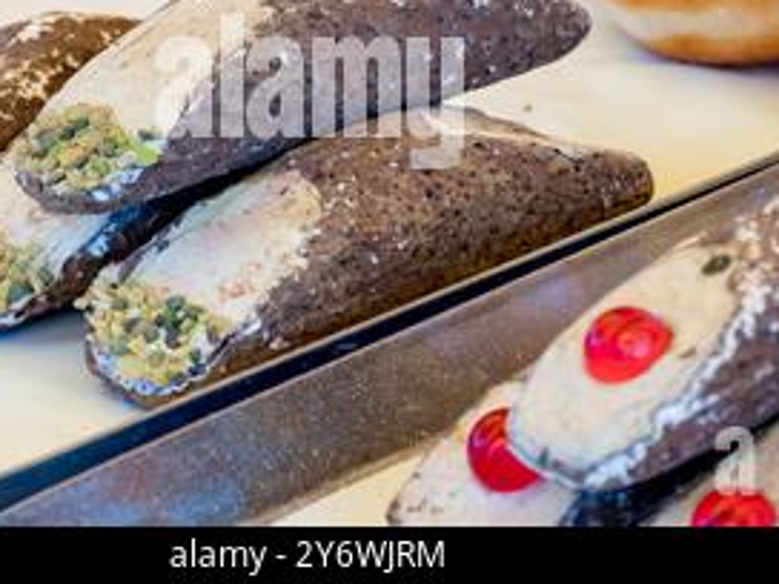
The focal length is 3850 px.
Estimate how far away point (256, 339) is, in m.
0.818
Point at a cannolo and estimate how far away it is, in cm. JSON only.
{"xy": [282, 73], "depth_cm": 83.3}
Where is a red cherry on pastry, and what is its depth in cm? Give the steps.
Position in the image: (625, 344)
Endpoints: (588, 365), (665, 324)
Size in pixels = √((665 - 588)² + (365 - 324)²) = 87 px
True size ≈ 1.7 cm
Distance = focal length × true size / size in pixels = 3850 × 1.7 / 87 = 75.2 cm
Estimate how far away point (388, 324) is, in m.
0.817
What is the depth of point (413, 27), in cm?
85.1
